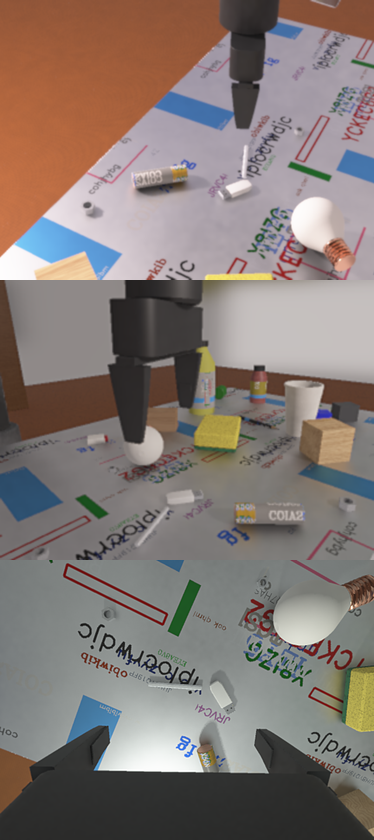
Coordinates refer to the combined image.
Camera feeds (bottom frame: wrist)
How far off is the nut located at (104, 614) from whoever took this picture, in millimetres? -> 234 mm
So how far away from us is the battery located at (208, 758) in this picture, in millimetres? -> 262 mm
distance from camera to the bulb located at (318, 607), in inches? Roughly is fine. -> 7 in
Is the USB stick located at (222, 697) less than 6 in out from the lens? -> Nope
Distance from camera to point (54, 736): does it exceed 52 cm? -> Nope
